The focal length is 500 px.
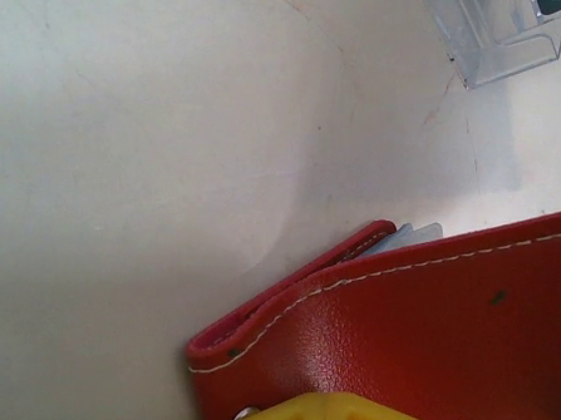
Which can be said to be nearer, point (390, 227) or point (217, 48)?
point (217, 48)

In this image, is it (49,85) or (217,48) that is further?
(217,48)

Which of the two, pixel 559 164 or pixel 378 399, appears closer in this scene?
pixel 378 399

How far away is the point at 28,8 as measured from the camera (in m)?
0.068

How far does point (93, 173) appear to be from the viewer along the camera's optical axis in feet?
0.239

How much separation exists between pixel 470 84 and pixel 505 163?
0.048 metres

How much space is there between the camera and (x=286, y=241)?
102 mm

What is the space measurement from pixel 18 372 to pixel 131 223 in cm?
2.5

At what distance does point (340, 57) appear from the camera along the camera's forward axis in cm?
12.0

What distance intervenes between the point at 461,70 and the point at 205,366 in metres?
0.146

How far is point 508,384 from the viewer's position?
78 mm

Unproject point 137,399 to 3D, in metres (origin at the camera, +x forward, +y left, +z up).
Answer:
(0.075, 0.022, -0.029)

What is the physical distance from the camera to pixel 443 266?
0.078 meters

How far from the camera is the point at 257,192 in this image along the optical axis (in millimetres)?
97

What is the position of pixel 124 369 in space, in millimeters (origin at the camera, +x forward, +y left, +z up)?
(74, 23, -24)

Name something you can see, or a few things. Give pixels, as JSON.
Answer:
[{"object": "clear plastic rack", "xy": [498, 21]}]

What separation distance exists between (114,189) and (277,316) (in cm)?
3.4

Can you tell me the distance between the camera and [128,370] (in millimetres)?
74
